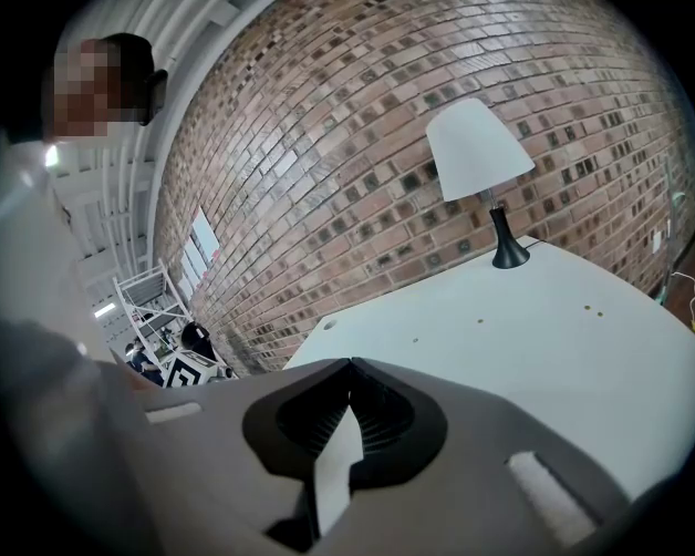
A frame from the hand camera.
Estimate the camera's range to the spot at pixel 487,298. Report lengths in inches. Format: JSON -> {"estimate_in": 10.8}
distance camera the small white-shaded lamp located at 481,162
Report lengths in inches. Format: JSON -> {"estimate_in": 8.2}
is the spot at pixel 454,181 nearer to camera compared to the spot at pixel 314,254
Format: JSON -> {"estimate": true}
How far off is the spot at pixel 476,194 from whoever took this picture? Report lengths in inches. Format: JSON -> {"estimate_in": 14.6}
